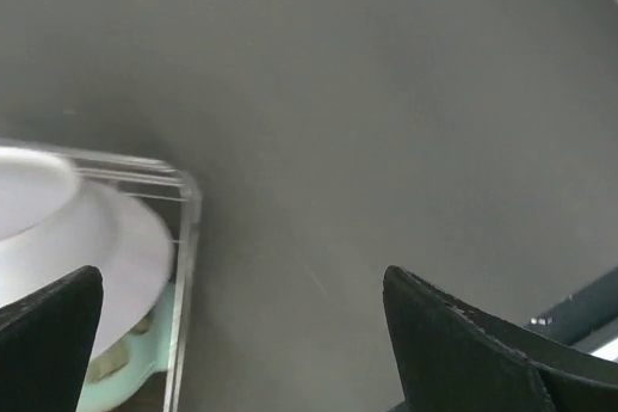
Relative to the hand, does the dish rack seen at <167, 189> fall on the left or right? Left
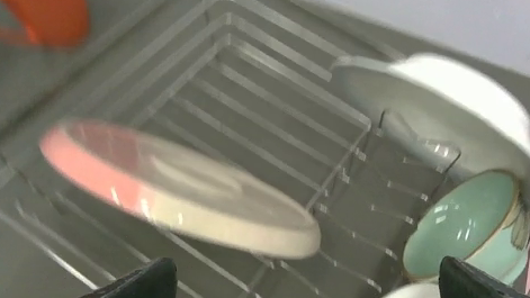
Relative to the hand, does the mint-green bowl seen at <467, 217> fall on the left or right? Right
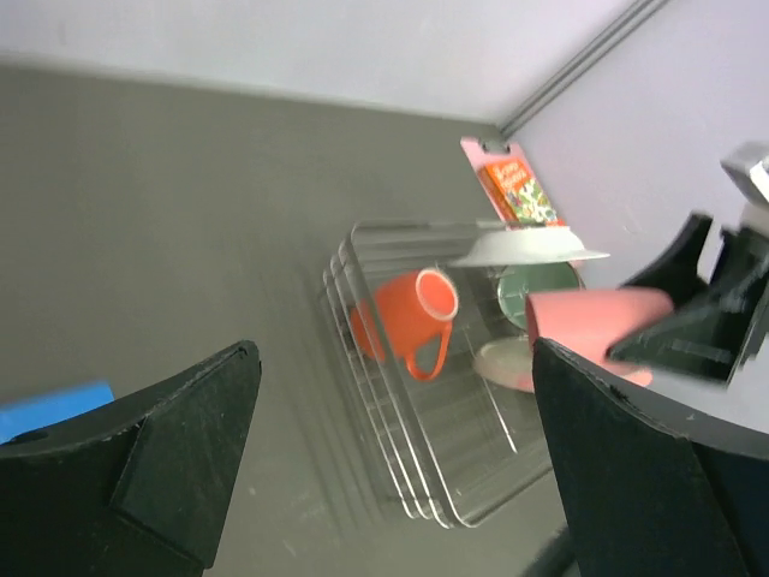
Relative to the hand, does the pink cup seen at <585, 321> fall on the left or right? Right
